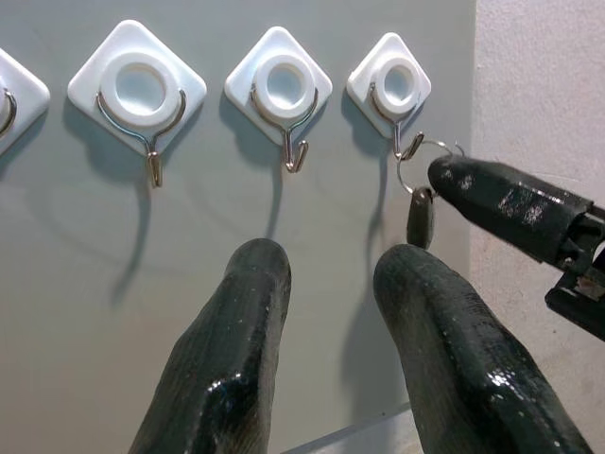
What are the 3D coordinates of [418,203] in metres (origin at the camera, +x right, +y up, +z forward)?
(0.055, 0.011, 0.189)

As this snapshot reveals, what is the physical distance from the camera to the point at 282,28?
0.567ft

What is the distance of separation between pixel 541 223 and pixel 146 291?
16.6cm

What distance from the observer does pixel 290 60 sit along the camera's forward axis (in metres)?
0.173

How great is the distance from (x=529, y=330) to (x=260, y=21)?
0.952 ft

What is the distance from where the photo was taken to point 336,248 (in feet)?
0.683

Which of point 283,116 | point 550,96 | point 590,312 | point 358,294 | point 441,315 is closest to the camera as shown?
point 441,315

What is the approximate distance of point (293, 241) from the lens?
197mm

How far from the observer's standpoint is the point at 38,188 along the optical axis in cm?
14.7

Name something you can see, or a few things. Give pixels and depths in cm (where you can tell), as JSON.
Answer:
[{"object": "dark key", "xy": [420, 218], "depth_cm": 19.2}, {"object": "ring", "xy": [427, 154]}]

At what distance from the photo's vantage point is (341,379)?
0.741 feet

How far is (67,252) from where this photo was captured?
156mm

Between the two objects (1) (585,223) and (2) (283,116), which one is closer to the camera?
(1) (585,223)

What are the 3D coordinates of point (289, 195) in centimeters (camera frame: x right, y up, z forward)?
(-0.8, 1.5, 19.1)

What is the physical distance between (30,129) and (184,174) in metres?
0.057

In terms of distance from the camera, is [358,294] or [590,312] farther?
[358,294]

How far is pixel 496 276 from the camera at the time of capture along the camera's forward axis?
271 millimetres

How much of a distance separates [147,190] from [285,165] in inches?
2.51
